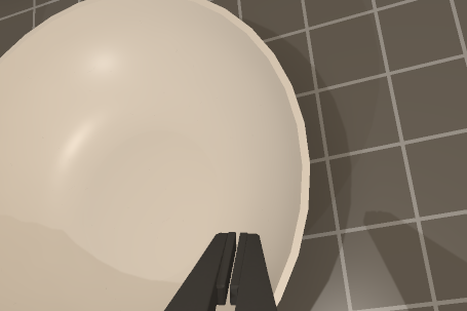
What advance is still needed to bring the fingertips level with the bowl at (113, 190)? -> 13.0 centimeters.
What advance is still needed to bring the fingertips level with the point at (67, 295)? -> 9.9 centimeters.
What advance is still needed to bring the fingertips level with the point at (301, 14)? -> 15.9 centimeters.
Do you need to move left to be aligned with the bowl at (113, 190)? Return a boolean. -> True
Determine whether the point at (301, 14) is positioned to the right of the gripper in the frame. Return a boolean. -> True
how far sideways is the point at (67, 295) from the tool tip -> Left: 9.7 centimeters.
